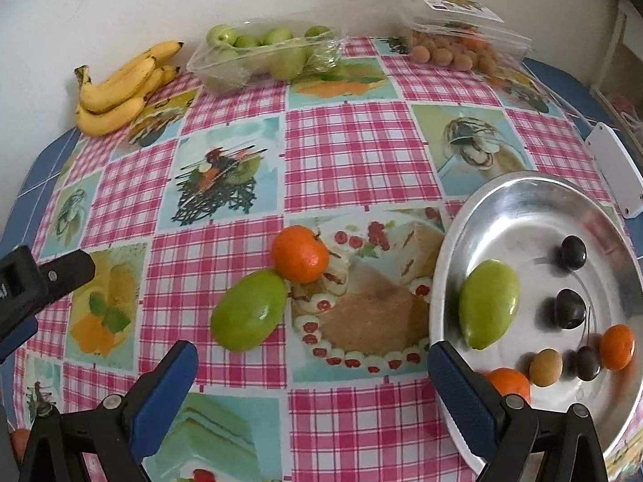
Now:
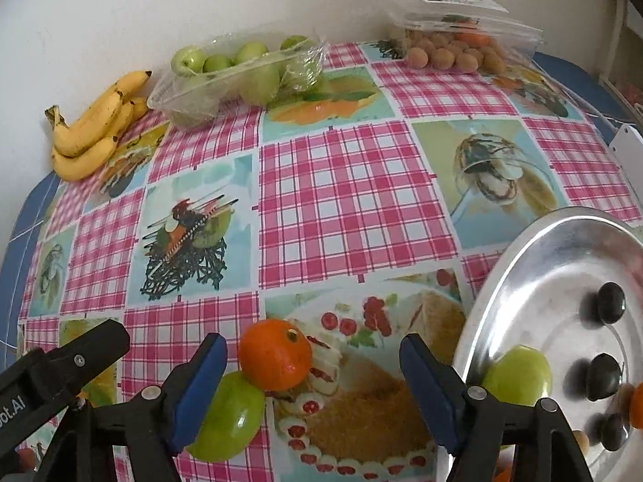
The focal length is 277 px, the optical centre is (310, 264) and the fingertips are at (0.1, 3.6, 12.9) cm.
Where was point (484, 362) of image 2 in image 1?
[462, 279]
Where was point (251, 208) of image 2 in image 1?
[278, 155]
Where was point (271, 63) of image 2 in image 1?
[299, 46]
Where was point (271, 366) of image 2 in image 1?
[297, 260]
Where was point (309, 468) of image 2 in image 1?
[320, 362]
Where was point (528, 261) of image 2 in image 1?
[495, 206]
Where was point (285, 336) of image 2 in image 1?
[310, 236]
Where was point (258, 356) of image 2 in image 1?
[286, 251]
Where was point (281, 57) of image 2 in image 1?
[307, 42]
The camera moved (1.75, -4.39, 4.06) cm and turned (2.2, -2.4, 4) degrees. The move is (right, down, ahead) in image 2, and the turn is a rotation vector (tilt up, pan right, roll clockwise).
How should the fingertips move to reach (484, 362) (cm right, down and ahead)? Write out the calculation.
Same point in image 1: (462, 279)
Lens distortion: too large to triangulate
Estimated depth ≈ 11.4 cm
Right of the camera ≈ 8.8 cm
Down from the camera ≈ 5.0 cm
From the fingertips = (right, down, depth) − fingertips = (8.8, 5.0, 11.4) − (0.1, 3.6, 12.9) = (8.7, 1.4, -1.5) cm
Between the fingers? no
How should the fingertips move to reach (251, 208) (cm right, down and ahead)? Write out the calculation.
Same point in image 1: (278, 155)
Lens distortion: too large to triangulate
Estimated depth ≈ 19.0 cm
Right of the camera ≈ -4.2 cm
Down from the camera ≈ -4.0 cm
From the fingertips = (right, down, depth) − fingertips = (-4.2, -4.0, 19.0) − (0.1, 3.6, 12.9) = (-4.3, -7.6, 6.1) cm
Between the fingers? no
